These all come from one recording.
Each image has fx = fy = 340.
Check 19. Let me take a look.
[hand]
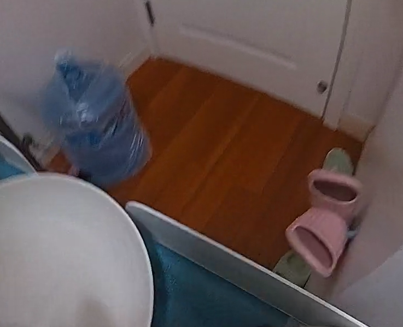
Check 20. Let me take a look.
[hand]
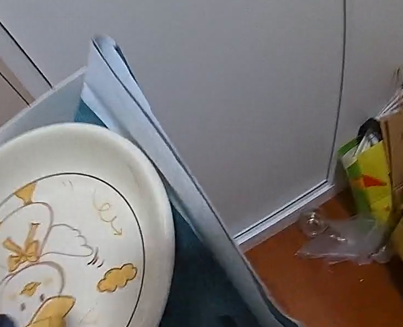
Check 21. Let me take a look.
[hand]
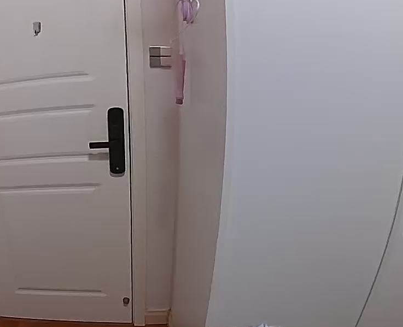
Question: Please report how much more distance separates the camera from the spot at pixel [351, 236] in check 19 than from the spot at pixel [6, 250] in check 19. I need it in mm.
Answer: 338 millimetres.

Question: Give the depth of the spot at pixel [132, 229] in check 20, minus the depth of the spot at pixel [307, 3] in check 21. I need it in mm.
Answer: -416 millimetres.

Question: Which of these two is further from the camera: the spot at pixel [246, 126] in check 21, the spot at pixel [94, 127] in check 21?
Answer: The spot at pixel [94, 127] in check 21.

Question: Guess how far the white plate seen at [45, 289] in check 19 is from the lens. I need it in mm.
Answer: 184 millimetres.

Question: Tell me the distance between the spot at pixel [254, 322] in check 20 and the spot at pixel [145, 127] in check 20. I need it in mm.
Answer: 90 millimetres.

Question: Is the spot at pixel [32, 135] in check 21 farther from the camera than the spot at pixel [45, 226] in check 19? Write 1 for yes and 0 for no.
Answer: 1

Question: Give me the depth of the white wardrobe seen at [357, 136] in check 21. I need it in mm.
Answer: 644 millimetres.

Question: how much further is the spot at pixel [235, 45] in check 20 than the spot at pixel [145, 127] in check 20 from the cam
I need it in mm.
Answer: 283 millimetres.

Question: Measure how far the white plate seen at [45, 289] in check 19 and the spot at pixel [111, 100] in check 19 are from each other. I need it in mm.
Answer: 752 millimetres.

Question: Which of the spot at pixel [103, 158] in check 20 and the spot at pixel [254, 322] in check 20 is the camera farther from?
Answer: The spot at pixel [103, 158] in check 20.

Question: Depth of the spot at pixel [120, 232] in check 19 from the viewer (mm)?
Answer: 187 millimetres.

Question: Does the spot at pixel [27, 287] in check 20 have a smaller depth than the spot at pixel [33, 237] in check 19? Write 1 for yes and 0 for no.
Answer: 1

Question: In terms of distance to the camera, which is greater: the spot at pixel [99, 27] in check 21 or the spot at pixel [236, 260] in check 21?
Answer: The spot at pixel [99, 27] in check 21.

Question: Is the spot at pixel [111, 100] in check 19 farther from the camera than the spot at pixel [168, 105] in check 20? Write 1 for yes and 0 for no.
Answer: 1

